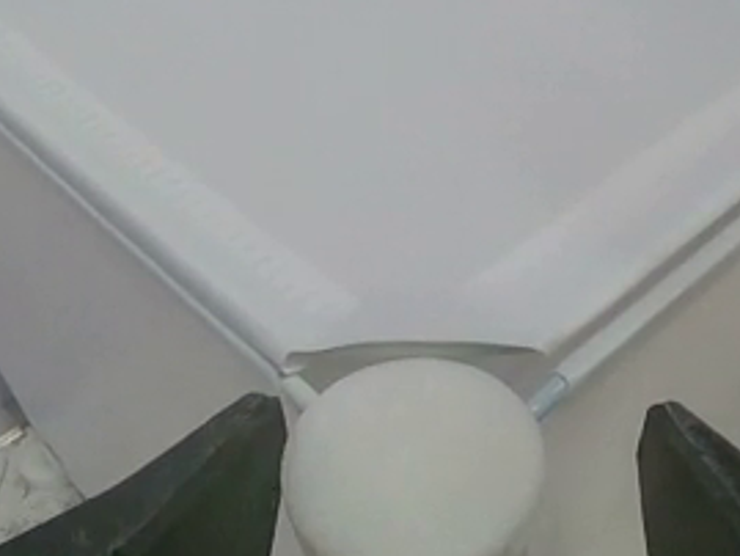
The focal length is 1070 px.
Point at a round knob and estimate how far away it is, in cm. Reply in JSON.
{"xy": [411, 472], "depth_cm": 14.0}
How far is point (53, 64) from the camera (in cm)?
21.3
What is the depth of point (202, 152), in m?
0.192
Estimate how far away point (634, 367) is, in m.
0.175
